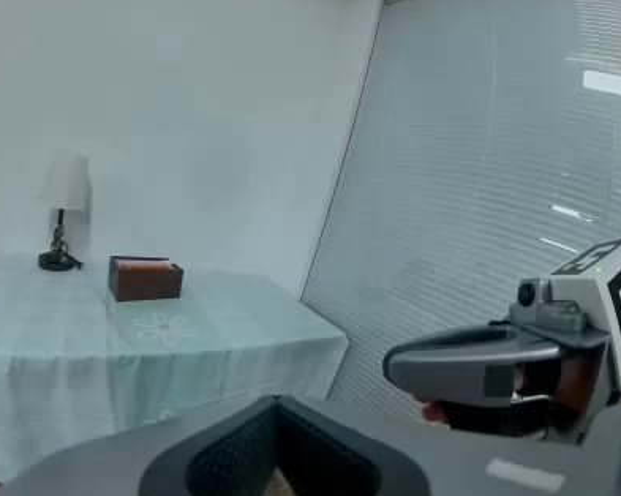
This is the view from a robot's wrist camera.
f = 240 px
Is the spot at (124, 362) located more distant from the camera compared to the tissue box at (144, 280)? no
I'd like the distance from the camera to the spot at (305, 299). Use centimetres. 105.5cm
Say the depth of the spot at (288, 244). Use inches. 46.8in
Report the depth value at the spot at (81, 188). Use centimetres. 54.8cm
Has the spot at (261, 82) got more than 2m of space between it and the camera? no
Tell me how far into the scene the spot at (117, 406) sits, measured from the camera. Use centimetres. 33.9cm
